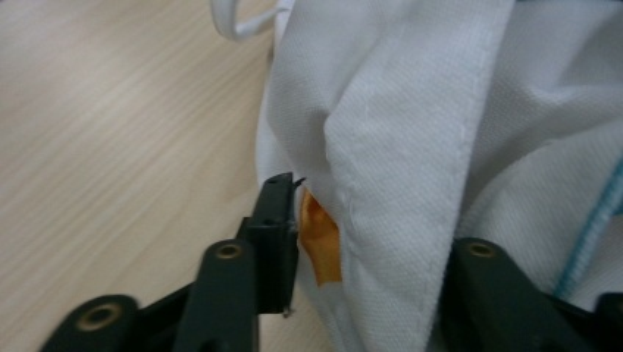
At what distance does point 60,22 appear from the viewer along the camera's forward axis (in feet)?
0.88

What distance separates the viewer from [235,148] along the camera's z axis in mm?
161

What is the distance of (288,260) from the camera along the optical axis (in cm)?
8.0

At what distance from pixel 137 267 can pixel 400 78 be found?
0.13m

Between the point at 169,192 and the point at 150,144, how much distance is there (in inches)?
1.46

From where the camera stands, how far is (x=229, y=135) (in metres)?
0.17

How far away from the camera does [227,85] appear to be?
18.6 cm

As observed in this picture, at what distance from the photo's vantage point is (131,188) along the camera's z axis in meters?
0.16

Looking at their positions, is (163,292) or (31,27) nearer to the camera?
(163,292)

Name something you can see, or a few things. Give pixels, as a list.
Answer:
- orange tag (321, 238)

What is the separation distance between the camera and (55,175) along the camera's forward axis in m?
0.18

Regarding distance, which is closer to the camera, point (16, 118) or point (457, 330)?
point (457, 330)

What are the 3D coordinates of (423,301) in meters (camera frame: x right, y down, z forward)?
(0.024, 0.027, 0.067)

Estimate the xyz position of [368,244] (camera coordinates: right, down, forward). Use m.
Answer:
(0.013, 0.016, 0.075)

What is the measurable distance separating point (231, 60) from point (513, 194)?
169mm

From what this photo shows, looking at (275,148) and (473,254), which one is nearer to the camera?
(473,254)

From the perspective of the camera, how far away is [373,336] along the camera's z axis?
0.239ft

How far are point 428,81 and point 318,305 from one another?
0.07 m
